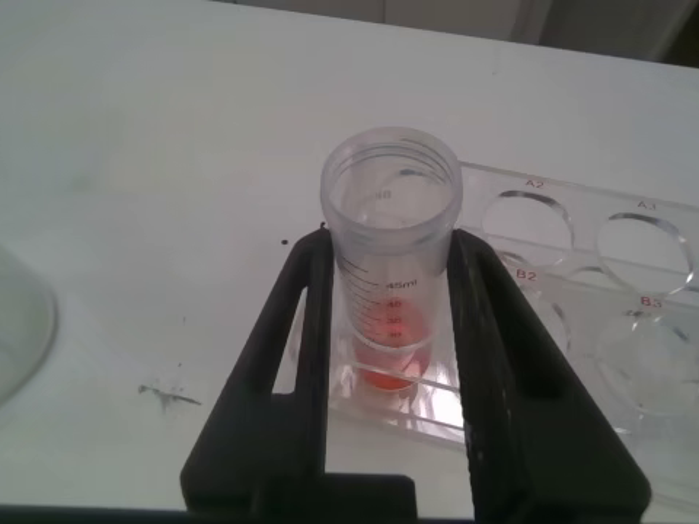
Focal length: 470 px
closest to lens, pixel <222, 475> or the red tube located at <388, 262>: pixel <222, 475>
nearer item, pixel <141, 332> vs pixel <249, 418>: pixel <249, 418>
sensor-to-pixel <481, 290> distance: 10.3 centimetres
